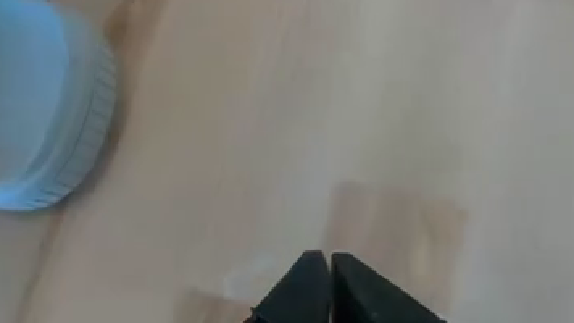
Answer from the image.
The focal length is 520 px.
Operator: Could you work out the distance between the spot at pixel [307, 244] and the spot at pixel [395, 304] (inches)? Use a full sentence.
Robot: The spot at pixel [307, 244] and the spot at pixel [395, 304] sit about 4.9 inches from each other.
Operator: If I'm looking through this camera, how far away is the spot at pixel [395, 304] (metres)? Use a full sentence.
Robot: The z-distance from the camera to the spot at pixel [395, 304] is 0.079 metres.
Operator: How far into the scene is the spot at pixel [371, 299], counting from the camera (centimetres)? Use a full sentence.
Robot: In camera coordinates, the spot at pixel [371, 299] has a depth of 8.0 centimetres.
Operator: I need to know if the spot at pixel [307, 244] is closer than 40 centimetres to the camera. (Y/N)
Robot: Y
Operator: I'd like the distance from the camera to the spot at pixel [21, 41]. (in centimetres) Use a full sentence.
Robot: Measured from the camera, the spot at pixel [21, 41] is 21.8 centimetres away.
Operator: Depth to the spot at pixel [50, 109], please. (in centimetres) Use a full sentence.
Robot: The distance between the lens and the spot at pixel [50, 109] is 20.2 centimetres.
